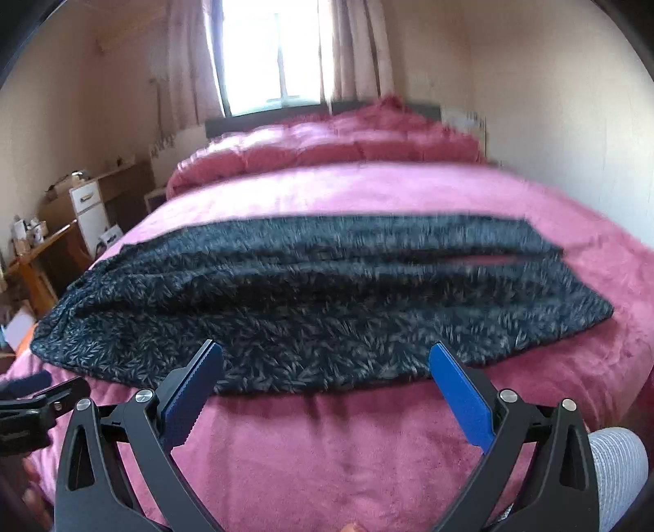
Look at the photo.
**Question:** So how far away from us is pixel (467, 266) in this picture, in inches?
**Answer:** 10.6 inches

**Question:** Now find how far pixel (196, 402) is from pixel (350, 190). Use inches.
**Answer:** 25.1 inches

**Question:** Pixel (350, 190) vs pixel (438, 325), which is nearer the lens?
**Answer:** Pixel (438, 325)

**Question:** How far back from pixel (294, 474) is pixel (390, 63) along the optical axis, in inches?
**Answer:** 52.6 inches

**Question:** What distance separates pixel (261, 406) from the camera, in inches?
**Answer:** 6.9 inches

**Question:** Camera-to-pixel (196, 402) range, in inches?
**Answer:** 3.1 inches

**Question:** Pixel (438, 325) and pixel (467, 266): distance, in inches?
**Answer:** 3.8 inches

